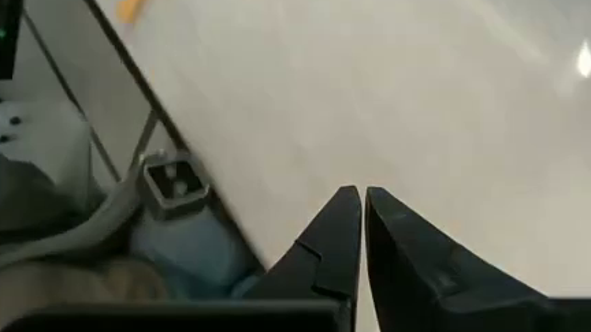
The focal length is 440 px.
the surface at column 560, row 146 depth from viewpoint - 0.186 m
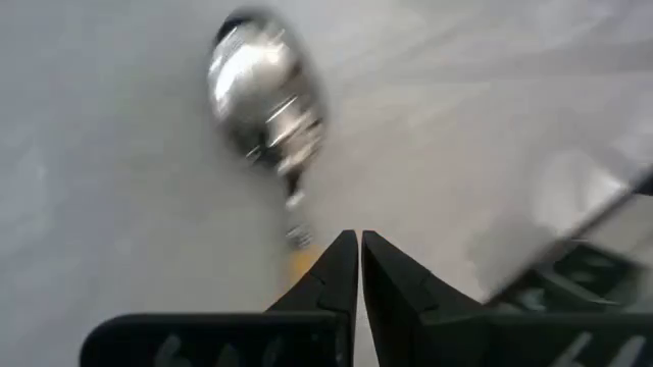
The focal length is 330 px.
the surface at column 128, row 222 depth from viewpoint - 0.117 m
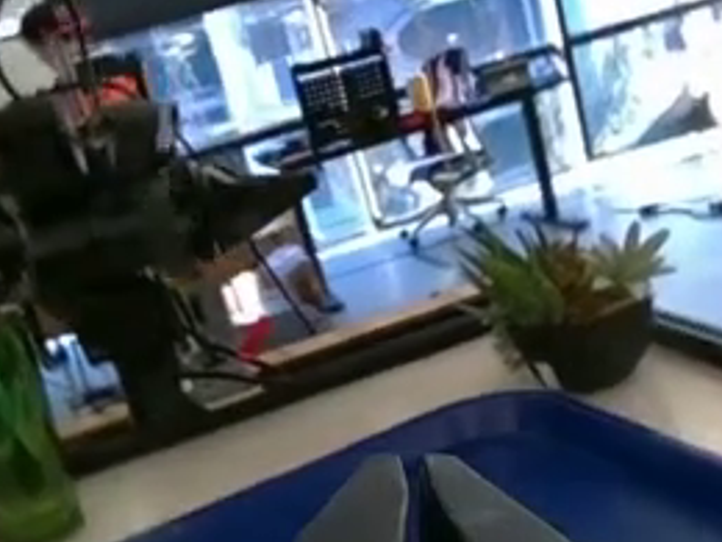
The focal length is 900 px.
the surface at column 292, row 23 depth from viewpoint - 4.498 m
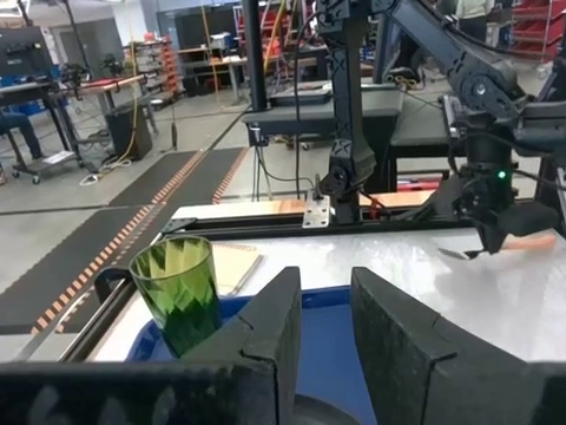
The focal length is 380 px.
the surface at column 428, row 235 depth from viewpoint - 0.690 m
